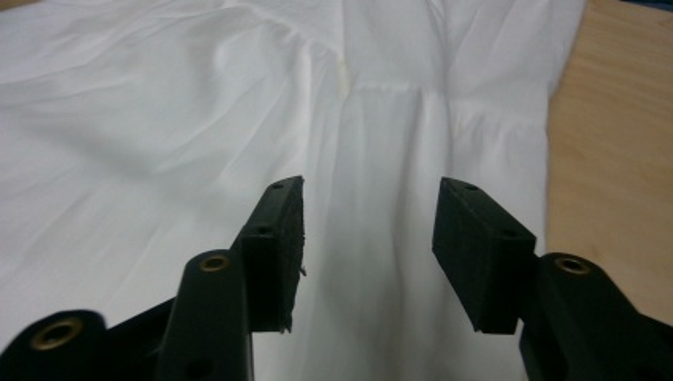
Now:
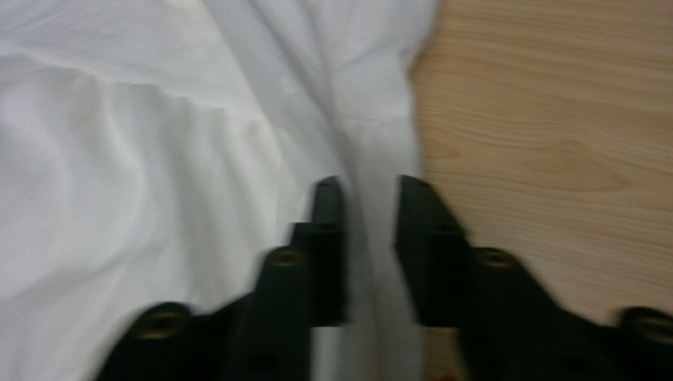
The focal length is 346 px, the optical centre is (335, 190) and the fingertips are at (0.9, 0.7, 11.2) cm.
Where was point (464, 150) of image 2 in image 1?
[590, 154]
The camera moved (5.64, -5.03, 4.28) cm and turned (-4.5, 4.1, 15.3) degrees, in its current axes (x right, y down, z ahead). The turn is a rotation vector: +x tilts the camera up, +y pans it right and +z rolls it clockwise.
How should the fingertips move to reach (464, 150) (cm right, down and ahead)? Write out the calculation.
Same point in image 1: (590, 154)
Lens distortion: small
Corrected for the turn = (590, 154) rotated by (4.5, -4.1, -15.3) degrees = (537, 68)
Shift in y = 68 - 150 = -82 px
Pixels from centre = 68 - 190 = -122 px
Depth = (focal length * move down - pixels from centre * move ahead) / shift = (346 * (-5.03) - (-122) * 4.28) / (-82) = (-1740.38 - (-522.16)) / (-82) = -1218.22 / (-82) = 14.9 cm
Right of the camera = (x - centre x) * depth / focal length = (464 - 335) * 14.9 / 346 = 5.6 cm
Down from the camera = (y - centre y) * depth / focal length = (150 - 190) * 14.9 / 346 = -1.7 cm
From the fingertips = (right, down, depth) - fingertips = (5.6, -1.7, 14.9) - (0.9, 0.7, 11.2) = (4.7, -2.4, 3.7) cm
Between the fingers? no
